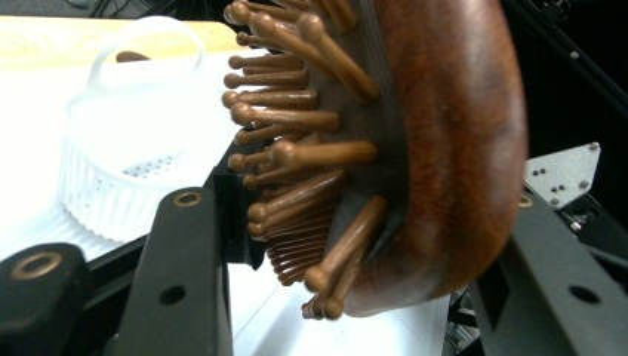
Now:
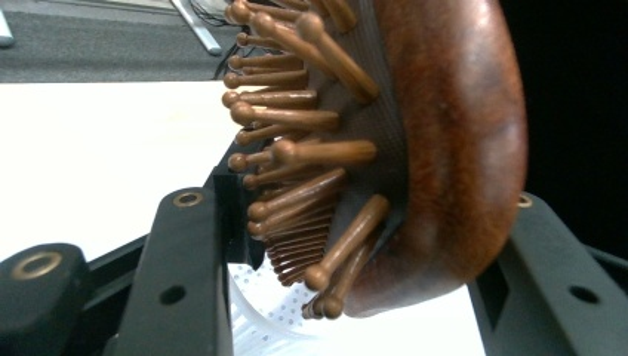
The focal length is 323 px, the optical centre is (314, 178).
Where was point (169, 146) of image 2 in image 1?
[17, 78]
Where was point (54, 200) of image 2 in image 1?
out of view
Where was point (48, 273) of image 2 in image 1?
on the gripper
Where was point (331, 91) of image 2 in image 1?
on the gripper
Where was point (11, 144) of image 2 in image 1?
out of view
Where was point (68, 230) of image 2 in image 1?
out of view
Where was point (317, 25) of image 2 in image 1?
moved
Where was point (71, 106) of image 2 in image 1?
out of view
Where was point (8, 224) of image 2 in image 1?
out of view
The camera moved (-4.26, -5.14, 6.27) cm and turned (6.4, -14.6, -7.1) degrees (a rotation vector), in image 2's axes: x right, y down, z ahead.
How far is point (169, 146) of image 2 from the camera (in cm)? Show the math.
Match in image 1: (17, 78)
Lens distortion: small
Without the rotation = (17, 78) rotated by (-6.4, 14.6, 7.1) degrees = (157, 105)
Shift in y = 105 - 146 = -41 px
Pixels from centre = 105 - 178 = -73 px
Depth = (focal length * move down - pixels from centre * move ahead) / shift = (323 * (-5.14) - (-73) * 6.27) / (-41) = (-1660.22 - (-457.71)) / (-41) = -1202.51 / (-41) = 29.3 cm
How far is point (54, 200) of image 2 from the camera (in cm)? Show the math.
Match in image 1: out of view, so can't triangulate
Estimated depth: about 21.2 cm
